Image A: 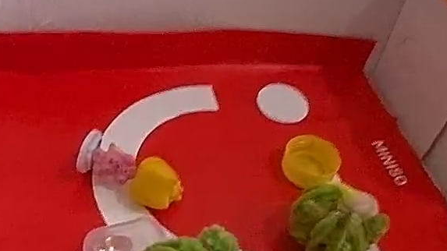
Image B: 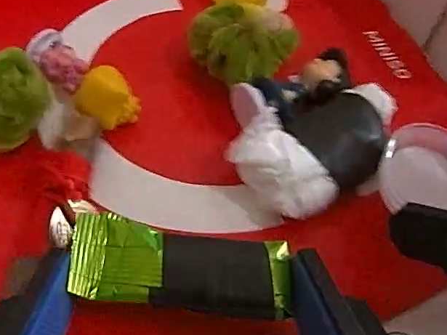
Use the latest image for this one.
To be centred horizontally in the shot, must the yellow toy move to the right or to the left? right
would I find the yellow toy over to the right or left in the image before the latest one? left
